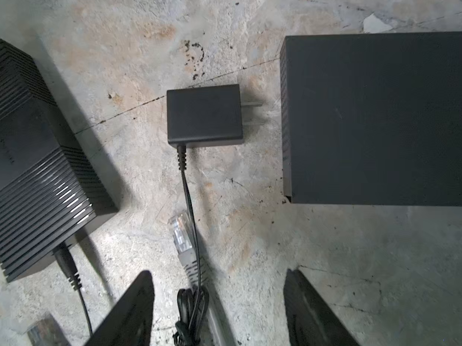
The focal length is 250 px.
[request] For someone being photographed and looking back at this camera, is the plain black box at [420, 118] on their right or left?
A: right B: left
[reply] B
[request] If the gripper's shell got scuffed by the ribbed black switch, which side, left or right in the camera's view, would the scuff least likely be on?
A: right B: left
[reply] A
